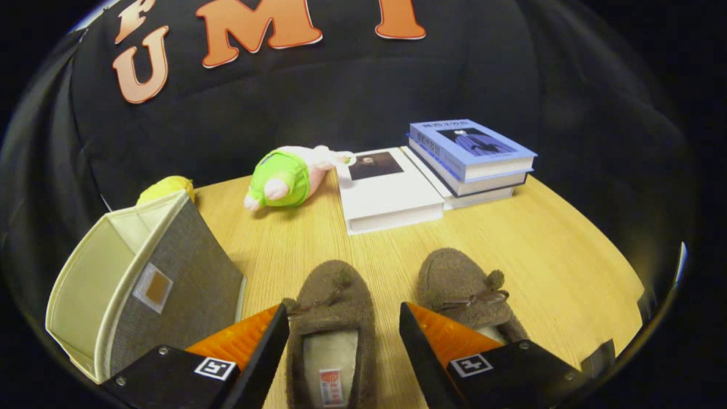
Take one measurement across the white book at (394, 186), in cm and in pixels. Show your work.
Physical size ≈ 15.7 cm
Edge pixels: (340, 196), (427, 181)
Apparent size = √((427 − 340)² + (196 − 181)²) = 88 px
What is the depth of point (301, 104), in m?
0.625
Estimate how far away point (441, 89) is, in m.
0.622
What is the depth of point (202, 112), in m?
0.592
